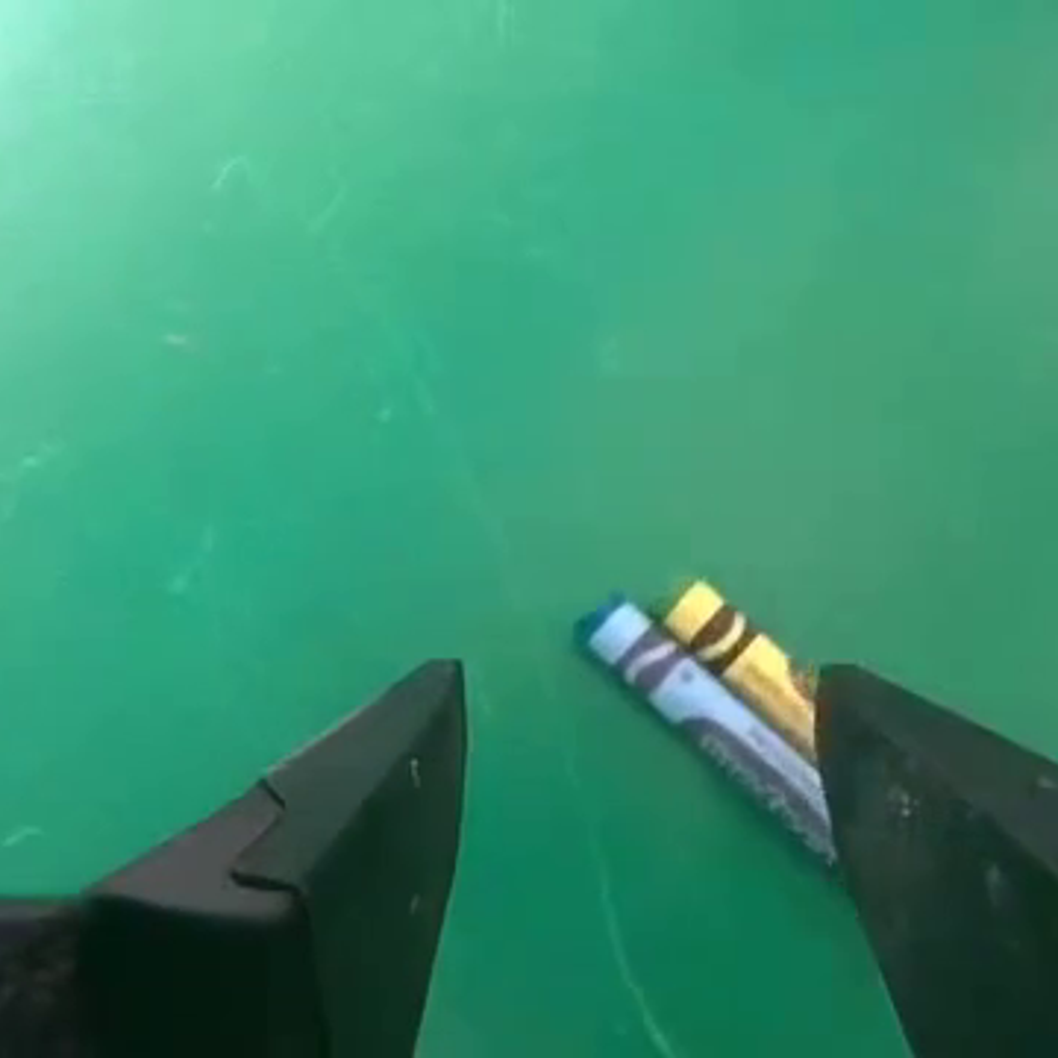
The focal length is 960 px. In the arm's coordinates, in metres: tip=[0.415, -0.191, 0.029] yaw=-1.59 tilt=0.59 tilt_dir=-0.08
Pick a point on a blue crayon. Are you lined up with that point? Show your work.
Blue crayon: at (618, 633)
Going straight down, the gripper lands at: (621, 718)
Error right in the image ≈ -0.001 m
Error up in the image ≈ 0.011 m
Image right, in the arm's axes = (cos(yaw), sin(yaw)) = (cos(-1.59), sin(-1.59)) = (-0.019, -1.000)
Image up, in the arm's axes = (-sin(yaw), cos(yaw)) = (1.000, -0.019)
Move = error right * image right + error up * image up = -0.001 * (-0.019, -1.000) + 0.011 * (1.000, -0.019) = (0.011, 0.001) m
Target = tip + move = (0.415, -0.191) + (0.011, 0.001) = (0.426, -0.190) m
Length of the move = sqrt(0.011^2 + 0.001^2) = 0.011 m
Lined up (within 0.02 m)? 0.011 < 0.02, so yes
